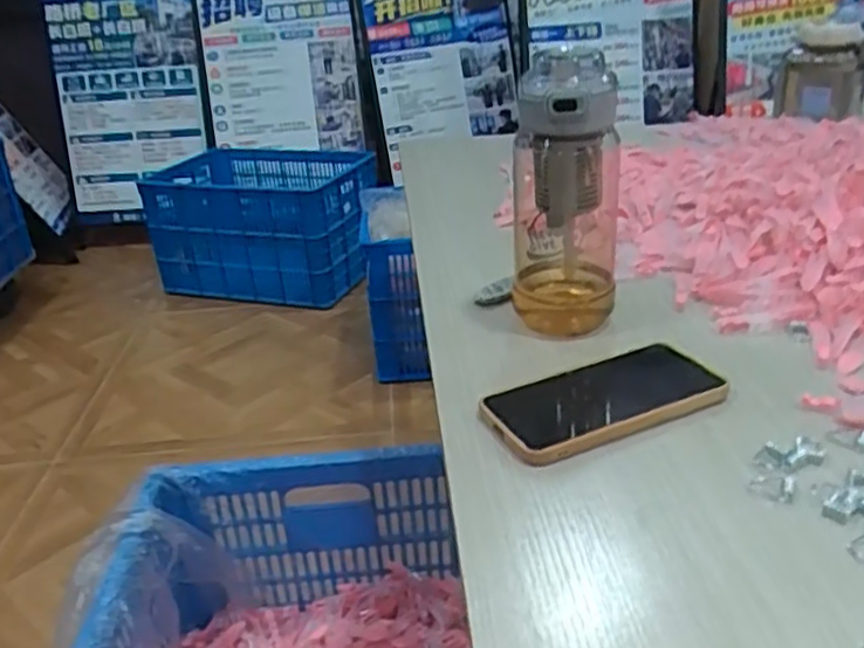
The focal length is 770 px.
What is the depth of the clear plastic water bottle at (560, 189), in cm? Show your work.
Edges: (565, 47), (565, 335)
Real span parallel to the image plane ≈ 22.0 cm
Span in the image = 335 - 47 = 288 px
Distance = focal length × real span / span in the image = 770 × 22.0 / 288 = 58.8 cm
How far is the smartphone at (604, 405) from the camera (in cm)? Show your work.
Edges: (500, 438), (714, 372)
Real span parallel to the image plane ≈ 15.0 cm
Span in the image = √((714 - 500)² + (438 - 372)²) = 224 px
Distance = focal length × real span / span in the image = 770 × 15.0 / 224 = 51.6 cm
